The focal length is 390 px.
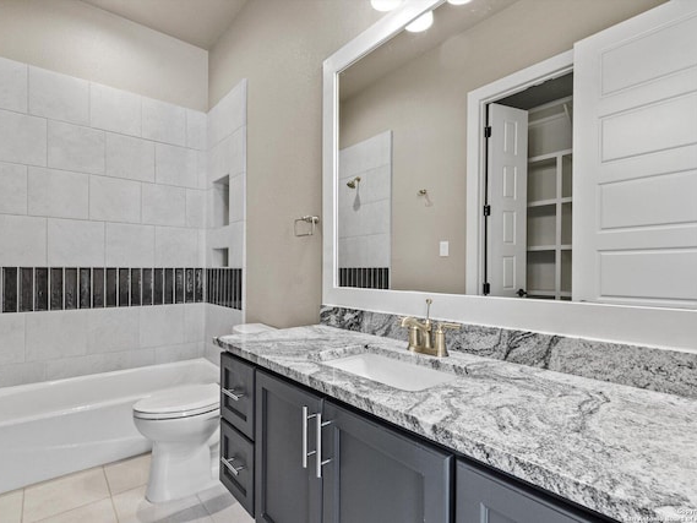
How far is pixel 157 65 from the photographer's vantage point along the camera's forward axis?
301 cm

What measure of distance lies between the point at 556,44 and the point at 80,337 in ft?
10.1

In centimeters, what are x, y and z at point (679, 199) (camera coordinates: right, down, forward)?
(73, -14, 89)

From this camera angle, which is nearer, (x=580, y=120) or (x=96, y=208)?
(x=580, y=120)

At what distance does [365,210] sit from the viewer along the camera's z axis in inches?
68.2

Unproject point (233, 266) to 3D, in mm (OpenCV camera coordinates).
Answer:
(-831, 36, 2814)

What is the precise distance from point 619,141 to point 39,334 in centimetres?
315

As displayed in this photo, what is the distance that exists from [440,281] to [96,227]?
248 centimetres

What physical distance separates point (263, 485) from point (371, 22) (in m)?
1.84

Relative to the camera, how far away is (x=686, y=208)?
34.7 inches

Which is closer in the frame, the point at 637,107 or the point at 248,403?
the point at 637,107

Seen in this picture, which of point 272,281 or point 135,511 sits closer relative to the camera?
point 135,511

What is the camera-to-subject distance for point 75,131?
2613 millimetres

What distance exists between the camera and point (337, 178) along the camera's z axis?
1.88 metres

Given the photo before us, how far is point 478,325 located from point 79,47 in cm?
313

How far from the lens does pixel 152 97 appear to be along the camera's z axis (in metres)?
2.97

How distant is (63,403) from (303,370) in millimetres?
2261

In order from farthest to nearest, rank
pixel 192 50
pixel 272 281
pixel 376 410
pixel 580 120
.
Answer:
pixel 192 50, pixel 272 281, pixel 580 120, pixel 376 410

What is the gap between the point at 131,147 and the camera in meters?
2.85

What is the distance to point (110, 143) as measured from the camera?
9.04 ft

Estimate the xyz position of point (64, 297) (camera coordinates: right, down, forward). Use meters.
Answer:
(-1.91, 0.24, 2.59)

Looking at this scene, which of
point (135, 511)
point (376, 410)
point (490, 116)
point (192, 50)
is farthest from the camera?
point (192, 50)

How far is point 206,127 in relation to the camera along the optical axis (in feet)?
10.7
